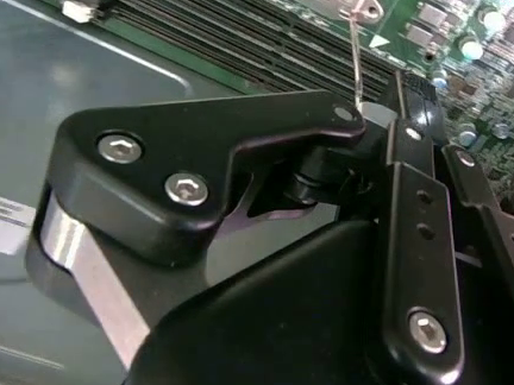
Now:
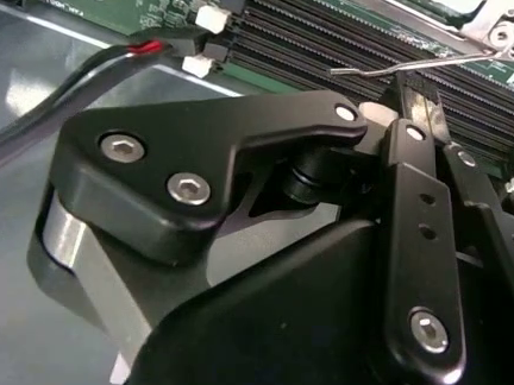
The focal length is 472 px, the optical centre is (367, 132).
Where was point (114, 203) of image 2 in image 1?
on the gripper
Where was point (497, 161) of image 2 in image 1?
hidden
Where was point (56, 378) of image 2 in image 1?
out of view
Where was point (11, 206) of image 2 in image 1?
out of view
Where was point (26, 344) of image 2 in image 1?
out of view
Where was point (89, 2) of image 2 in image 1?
out of view
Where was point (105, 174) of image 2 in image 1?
on the gripper
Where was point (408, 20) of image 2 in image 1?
out of view
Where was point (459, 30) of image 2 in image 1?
out of view
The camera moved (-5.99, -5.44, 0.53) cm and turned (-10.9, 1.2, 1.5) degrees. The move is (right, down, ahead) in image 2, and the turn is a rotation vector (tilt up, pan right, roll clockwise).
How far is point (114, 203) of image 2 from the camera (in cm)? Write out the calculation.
Match in image 1: it moves with the camera, so can't triangulate
Estimated depth: about 6.8 cm
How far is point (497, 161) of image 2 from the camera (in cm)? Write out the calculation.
Match in image 1: hidden, so can't triangulate
Estimated depth: about 21.1 cm
